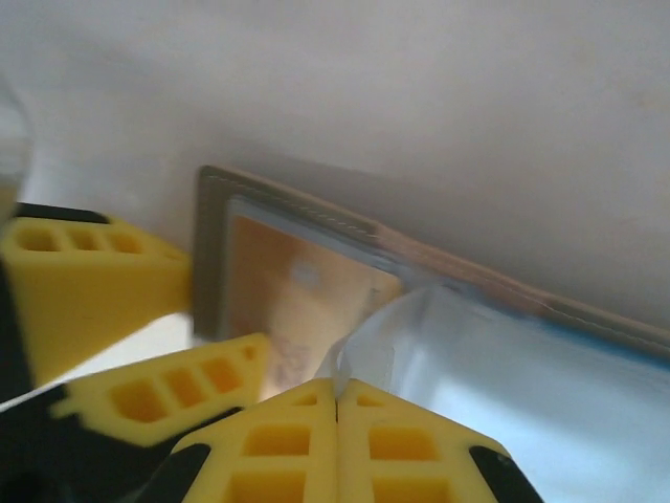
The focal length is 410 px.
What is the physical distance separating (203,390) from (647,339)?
11.5 cm

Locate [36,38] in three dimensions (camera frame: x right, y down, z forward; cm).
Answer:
(-9.9, -7.1, 13.6)

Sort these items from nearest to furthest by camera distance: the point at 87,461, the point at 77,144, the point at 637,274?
the point at 87,461 → the point at 637,274 → the point at 77,144

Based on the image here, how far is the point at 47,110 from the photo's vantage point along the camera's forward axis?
0.144 meters

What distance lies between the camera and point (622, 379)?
109 millimetres

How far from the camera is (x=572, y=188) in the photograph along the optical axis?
105 mm

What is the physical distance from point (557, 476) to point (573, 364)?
3.7 centimetres

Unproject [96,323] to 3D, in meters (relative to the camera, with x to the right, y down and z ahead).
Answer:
(-0.073, 0.022, 0.126)

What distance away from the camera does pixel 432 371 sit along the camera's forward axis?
0.124m

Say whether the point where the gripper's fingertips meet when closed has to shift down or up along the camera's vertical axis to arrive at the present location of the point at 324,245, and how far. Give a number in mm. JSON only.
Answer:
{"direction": "up", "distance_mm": 35}

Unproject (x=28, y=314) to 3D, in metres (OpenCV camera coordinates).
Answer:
(-0.081, 0.017, 0.109)

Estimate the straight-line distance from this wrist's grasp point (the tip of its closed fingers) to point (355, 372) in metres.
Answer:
0.026

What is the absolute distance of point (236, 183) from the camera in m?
0.129

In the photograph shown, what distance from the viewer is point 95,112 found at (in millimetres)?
139

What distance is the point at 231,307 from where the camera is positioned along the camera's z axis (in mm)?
140

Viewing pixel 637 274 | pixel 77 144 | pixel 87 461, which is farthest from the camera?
pixel 77 144

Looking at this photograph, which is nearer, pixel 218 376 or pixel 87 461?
pixel 87 461

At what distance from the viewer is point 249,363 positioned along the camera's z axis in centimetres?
11.6

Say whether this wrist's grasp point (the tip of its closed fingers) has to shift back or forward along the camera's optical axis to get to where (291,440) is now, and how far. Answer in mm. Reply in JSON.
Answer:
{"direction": "back", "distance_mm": 22}

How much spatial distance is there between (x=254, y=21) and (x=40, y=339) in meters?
0.109

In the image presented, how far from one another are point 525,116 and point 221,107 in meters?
0.086

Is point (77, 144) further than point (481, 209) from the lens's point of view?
Yes

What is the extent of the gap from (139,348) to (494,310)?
0.137m

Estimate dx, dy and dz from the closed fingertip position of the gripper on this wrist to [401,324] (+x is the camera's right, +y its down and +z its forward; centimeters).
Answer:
(1.9, -1.2, 2.8)

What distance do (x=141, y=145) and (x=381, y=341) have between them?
0.101 meters

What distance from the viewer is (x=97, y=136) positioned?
14.1cm
